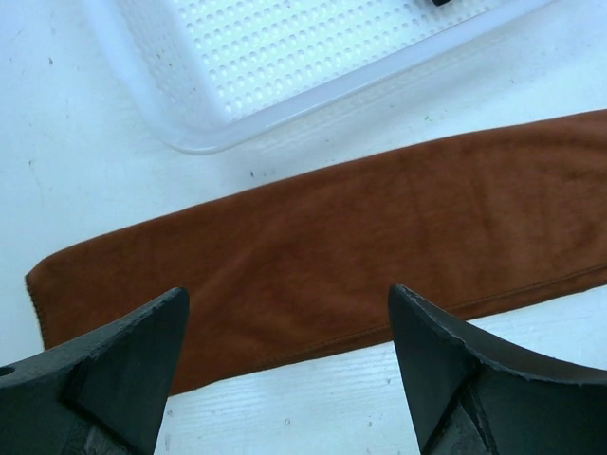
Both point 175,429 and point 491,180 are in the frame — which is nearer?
point 175,429

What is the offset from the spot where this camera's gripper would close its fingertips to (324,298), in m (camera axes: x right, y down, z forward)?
(0.020, 0.029, 0.147)

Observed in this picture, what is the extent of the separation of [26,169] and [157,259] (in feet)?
0.442

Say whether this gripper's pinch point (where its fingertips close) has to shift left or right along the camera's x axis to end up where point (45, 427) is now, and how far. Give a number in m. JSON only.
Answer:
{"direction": "left", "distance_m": 0.039}

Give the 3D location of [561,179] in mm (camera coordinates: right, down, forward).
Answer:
(217, -44, 315)

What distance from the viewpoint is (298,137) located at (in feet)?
1.030

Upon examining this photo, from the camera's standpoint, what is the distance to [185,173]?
307 mm

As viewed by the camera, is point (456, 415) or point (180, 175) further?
point (180, 175)

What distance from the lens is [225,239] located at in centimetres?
30.1

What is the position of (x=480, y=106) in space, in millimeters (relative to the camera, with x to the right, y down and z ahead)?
(150, -109, 323)

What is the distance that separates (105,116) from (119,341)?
0.281 metres

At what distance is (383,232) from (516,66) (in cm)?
19.6

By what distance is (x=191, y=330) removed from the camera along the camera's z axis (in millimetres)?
294

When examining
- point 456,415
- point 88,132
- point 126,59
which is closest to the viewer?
point 456,415

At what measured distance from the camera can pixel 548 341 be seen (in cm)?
30.5

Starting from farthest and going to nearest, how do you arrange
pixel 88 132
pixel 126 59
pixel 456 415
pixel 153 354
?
pixel 88 132, pixel 126 59, pixel 153 354, pixel 456 415

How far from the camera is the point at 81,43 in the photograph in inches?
12.41

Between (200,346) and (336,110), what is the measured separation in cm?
22.5

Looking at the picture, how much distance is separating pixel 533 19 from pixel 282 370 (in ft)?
1.250

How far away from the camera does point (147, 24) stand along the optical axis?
263mm

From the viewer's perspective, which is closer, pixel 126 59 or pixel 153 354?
pixel 153 354

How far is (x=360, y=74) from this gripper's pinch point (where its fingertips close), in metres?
0.139

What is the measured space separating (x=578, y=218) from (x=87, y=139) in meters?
0.420

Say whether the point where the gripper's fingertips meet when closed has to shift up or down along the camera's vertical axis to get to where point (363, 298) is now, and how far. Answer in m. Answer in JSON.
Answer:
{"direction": "down", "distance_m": 0.030}

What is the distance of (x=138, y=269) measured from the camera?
29.7 cm

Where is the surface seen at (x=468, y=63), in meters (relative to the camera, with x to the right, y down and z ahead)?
(0.141, -0.149, 0.327)

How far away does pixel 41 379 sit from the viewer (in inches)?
2.56
